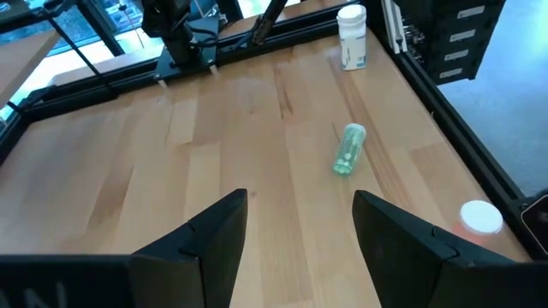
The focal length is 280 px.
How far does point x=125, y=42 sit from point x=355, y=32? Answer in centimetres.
237.2cm
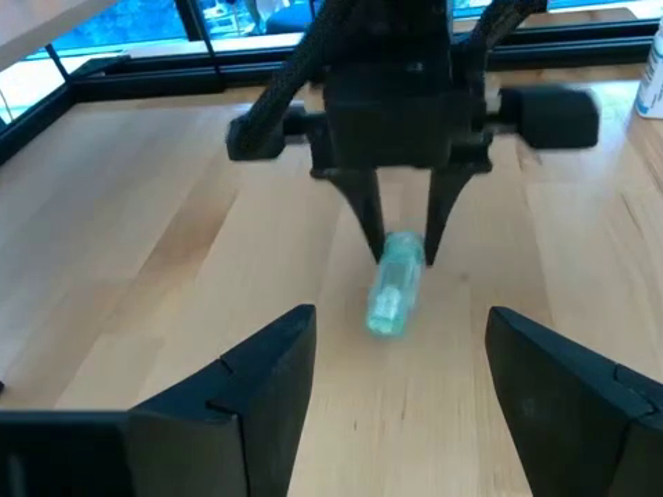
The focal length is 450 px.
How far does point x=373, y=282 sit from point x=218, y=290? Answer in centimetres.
10.7cm
